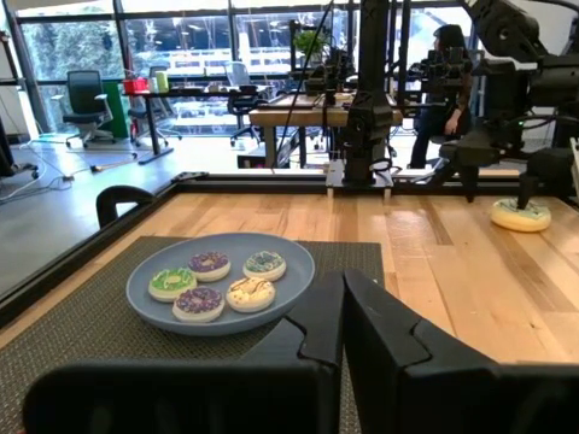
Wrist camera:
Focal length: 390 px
> Estimate how far from the lens the point at (182,256) is.
19.0 in
> closer to camera: the point at (76,48) or the point at (181,399)?
The point at (181,399)
> Where along the depth axis is the point at (31,22), counting from the camera?
166.2 in
> Give the 3D distance separating the point at (372,252) and the point at (181,399).
19.6 in
> Depth reading at the point at (565,246)?
20.0 in
> Is it the case that the point at (135,345) is closer to the camera than the point at (372,252)? Answer yes or no.
Yes
> In the actual world, the point at (31,22) is how far from the point at (76,48)?
20.5 in
